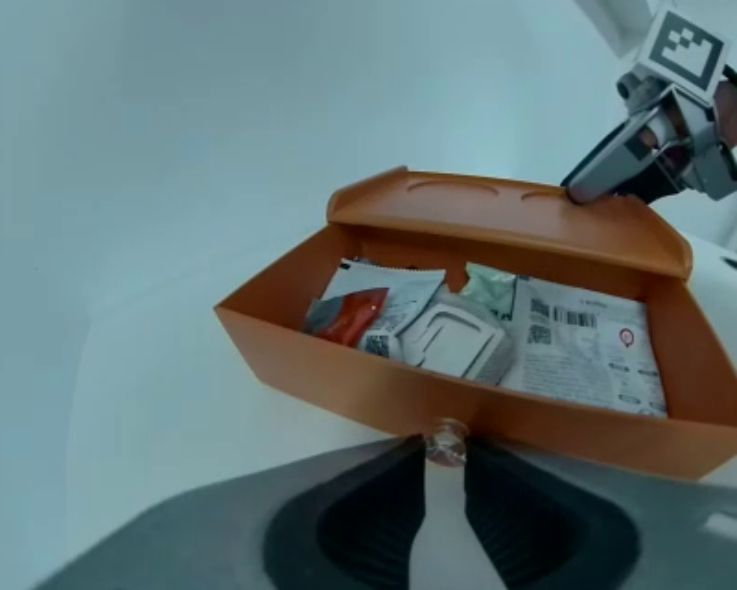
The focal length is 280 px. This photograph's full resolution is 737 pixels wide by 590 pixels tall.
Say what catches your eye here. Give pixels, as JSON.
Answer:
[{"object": "white case", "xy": [446, 342]}, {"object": "red packet", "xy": [345, 318]}, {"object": "small clear knob", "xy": [446, 437]}]

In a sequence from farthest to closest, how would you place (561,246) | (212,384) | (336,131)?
(336,131) → (212,384) → (561,246)

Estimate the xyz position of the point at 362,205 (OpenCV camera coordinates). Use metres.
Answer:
(-0.007, -0.072, 0.225)

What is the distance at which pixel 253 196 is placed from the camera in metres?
0.330

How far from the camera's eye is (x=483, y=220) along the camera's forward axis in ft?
0.574

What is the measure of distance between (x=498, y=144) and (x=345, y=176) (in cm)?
37.8

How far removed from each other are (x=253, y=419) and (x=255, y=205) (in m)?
0.254

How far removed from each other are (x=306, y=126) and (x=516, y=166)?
53.7 cm

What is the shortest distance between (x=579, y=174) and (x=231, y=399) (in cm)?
31.9

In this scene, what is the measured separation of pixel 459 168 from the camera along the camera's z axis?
1.653 ft

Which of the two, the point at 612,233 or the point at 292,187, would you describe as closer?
the point at 612,233

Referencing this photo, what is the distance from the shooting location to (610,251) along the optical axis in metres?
0.125

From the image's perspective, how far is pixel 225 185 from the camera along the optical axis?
1.006 ft

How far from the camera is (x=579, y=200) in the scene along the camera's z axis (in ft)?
0.605

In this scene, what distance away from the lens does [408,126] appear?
15.76 inches

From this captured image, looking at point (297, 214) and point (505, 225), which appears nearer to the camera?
point (505, 225)

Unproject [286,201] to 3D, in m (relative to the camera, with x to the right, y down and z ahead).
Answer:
(-0.107, -0.118, 0.358)

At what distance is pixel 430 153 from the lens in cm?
44.7
